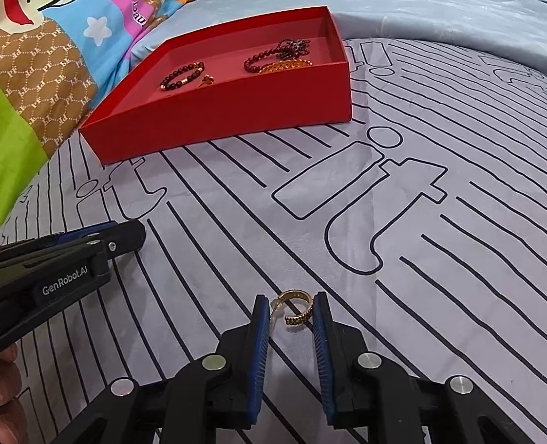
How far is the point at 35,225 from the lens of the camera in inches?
9.51

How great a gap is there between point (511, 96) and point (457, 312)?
0.802ft

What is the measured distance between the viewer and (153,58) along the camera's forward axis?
34.7 centimetres

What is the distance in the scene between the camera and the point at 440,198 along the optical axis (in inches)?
6.17

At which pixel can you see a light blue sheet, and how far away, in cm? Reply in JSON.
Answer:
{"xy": [461, 25], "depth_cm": 28.1}

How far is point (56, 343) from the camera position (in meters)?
0.153

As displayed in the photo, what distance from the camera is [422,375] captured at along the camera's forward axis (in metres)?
0.105

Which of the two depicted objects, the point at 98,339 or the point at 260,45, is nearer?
the point at 98,339

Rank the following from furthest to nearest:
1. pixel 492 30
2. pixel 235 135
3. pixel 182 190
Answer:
pixel 492 30 > pixel 235 135 > pixel 182 190

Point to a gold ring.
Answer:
(293, 310)

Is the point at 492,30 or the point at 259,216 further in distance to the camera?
the point at 492,30

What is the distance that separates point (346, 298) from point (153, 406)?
0.324 ft

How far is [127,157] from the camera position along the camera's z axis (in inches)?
10.18

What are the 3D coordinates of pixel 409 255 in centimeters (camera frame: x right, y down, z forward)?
(6.8, 1.7, 14.0)

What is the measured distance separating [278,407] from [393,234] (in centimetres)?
10.4

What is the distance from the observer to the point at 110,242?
152 millimetres

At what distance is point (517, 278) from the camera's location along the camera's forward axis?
11.5cm

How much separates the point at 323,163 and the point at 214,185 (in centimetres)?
7.6

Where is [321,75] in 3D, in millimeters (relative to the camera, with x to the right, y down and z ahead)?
(31, -101, 188)
